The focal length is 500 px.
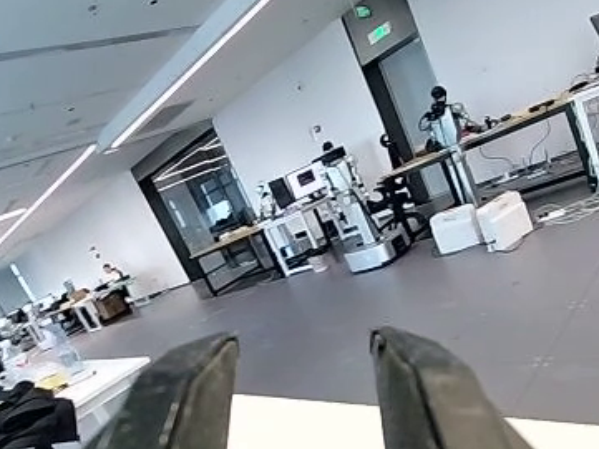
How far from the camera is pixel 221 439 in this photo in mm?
79

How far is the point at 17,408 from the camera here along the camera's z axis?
1.119 meters

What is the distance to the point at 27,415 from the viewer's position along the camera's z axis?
3.576 ft

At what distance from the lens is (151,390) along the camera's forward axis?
2.77 inches

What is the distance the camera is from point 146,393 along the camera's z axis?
0.070m
